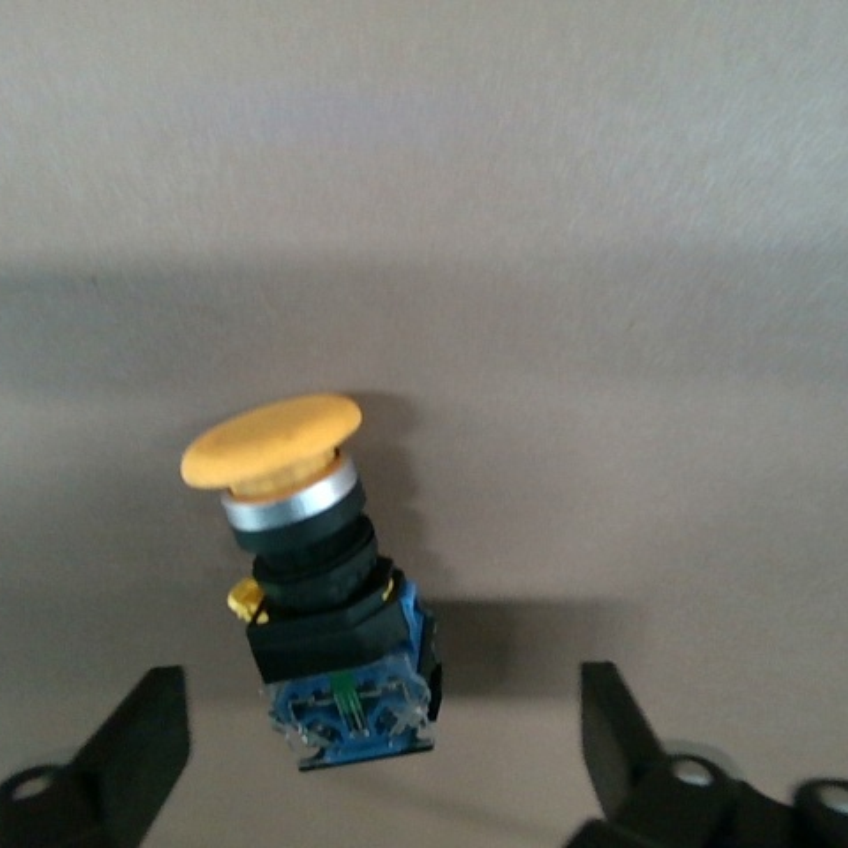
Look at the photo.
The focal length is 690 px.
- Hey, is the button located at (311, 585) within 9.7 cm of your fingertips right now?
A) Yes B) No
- A)
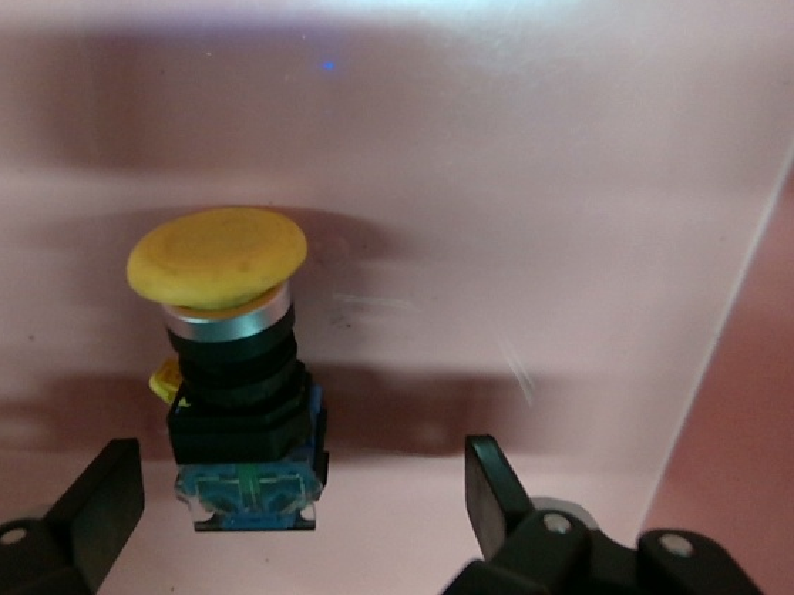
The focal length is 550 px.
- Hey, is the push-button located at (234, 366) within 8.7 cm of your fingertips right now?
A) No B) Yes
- B)
